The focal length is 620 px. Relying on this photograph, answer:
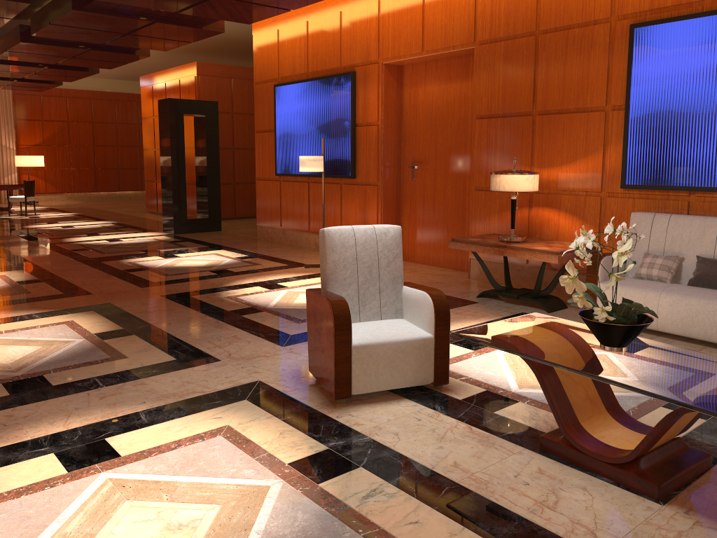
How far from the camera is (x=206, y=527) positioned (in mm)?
2357

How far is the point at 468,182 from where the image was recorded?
25.0 feet

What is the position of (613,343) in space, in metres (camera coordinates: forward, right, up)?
(2.90, 1.19, -0.46)

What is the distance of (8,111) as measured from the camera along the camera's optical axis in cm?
1960

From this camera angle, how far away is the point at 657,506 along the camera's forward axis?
8.21ft

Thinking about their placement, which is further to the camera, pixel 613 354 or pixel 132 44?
pixel 132 44

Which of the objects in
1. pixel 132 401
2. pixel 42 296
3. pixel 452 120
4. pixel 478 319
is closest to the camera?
pixel 132 401

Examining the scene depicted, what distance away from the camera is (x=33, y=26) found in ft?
30.9

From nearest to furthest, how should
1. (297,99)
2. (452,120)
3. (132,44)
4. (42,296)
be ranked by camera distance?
(42,296) < (452,120) < (297,99) < (132,44)

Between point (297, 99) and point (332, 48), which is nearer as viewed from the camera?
point (332, 48)

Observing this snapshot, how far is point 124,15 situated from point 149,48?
2376 mm

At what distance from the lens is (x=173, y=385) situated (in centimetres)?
383

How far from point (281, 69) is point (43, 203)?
1337 cm

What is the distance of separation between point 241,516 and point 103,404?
150 cm

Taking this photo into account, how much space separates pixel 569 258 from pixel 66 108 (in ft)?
65.2

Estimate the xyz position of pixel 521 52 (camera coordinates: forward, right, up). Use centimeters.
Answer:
(645, 169, 199)

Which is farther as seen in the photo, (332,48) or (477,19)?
(332,48)

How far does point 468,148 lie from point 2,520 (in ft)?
20.5

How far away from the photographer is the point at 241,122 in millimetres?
14384

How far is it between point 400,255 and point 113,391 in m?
1.95

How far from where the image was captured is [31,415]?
11.1ft

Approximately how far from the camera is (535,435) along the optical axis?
10.3 ft

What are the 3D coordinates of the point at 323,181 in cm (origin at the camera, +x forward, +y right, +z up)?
(787, -44, 79)
